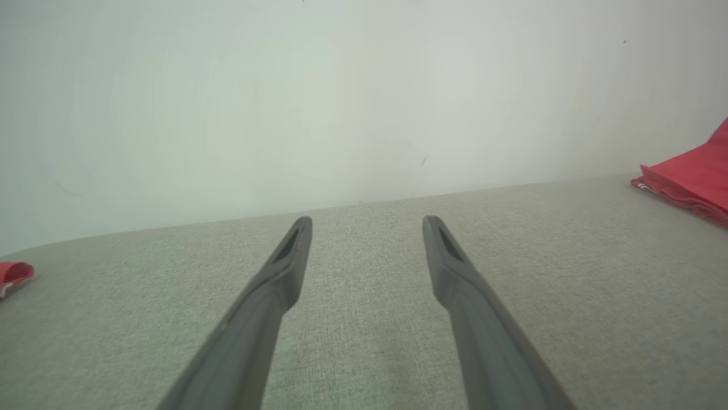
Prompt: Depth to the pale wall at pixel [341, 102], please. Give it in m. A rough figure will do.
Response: About 0.43 m.

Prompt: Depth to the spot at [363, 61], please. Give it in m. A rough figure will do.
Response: About 0.41 m.

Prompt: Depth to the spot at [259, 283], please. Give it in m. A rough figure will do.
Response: About 0.07 m.

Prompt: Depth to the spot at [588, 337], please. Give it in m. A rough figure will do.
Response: About 0.16 m.

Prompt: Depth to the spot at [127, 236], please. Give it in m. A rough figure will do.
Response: About 0.30 m.

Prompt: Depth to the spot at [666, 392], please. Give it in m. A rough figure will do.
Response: About 0.13 m.

